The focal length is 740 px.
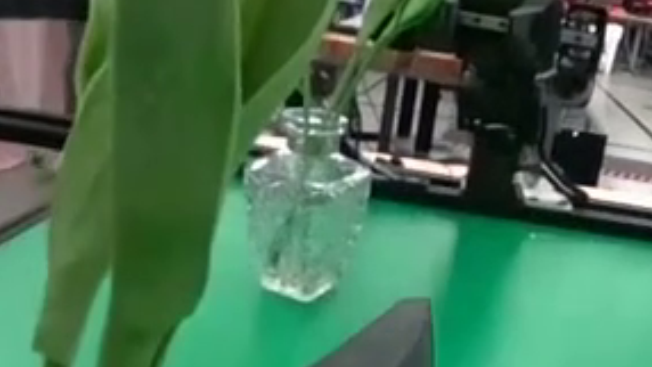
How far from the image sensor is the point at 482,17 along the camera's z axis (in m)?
0.581

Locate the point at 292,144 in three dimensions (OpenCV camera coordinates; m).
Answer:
(-0.020, -0.027, 0.539)

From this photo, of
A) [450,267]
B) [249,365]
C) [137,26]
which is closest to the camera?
[137,26]

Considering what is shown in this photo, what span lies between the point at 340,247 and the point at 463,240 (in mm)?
204

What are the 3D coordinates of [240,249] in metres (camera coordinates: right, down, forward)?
(-0.068, 0.056, 0.650)

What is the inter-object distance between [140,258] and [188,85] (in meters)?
0.027

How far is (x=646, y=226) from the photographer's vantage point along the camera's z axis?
0.764 meters

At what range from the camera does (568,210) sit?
785 mm

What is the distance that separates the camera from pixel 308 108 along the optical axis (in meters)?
0.550

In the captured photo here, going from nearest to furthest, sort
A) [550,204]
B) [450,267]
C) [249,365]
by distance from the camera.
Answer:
1. [249,365]
2. [450,267]
3. [550,204]

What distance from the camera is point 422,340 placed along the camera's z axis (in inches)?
3.59

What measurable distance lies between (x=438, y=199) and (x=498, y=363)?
0.334 metres

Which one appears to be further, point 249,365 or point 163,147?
point 249,365

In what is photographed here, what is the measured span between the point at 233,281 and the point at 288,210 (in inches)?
3.67

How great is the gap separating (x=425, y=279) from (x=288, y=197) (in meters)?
0.160

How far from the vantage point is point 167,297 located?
11.7 centimetres

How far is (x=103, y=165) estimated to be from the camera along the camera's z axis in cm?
11.8

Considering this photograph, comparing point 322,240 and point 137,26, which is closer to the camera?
point 137,26

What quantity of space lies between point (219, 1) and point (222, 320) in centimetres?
44.7

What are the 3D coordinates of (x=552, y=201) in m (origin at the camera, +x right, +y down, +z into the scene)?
(0.253, 0.020, 0.797)

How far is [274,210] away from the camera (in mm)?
535

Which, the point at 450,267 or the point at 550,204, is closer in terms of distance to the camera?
the point at 450,267

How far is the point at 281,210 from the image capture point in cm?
53.2
